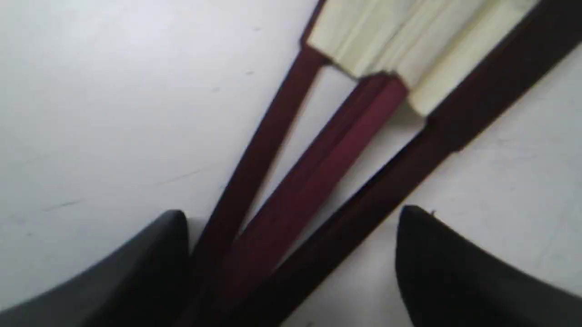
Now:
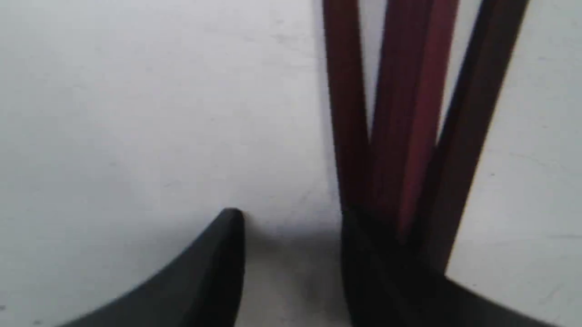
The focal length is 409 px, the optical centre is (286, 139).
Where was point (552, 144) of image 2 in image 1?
out of view
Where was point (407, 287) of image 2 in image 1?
on the gripper
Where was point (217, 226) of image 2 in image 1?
on the gripper
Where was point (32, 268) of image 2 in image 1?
out of view
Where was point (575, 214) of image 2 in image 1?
out of view
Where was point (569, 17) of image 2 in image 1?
out of view
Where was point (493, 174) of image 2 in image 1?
out of view
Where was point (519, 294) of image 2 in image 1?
out of view
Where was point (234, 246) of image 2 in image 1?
on the gripper
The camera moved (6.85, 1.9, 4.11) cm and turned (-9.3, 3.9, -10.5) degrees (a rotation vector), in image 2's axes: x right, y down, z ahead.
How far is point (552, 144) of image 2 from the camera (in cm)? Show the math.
Same point in image 1: out of view, so can't triangulate
Depth ≈ 14.0 cm
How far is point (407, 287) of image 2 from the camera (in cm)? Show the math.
Same point in image 1: it moves with the camera, so can't triangulate
Depth ≈ 7.5 cm
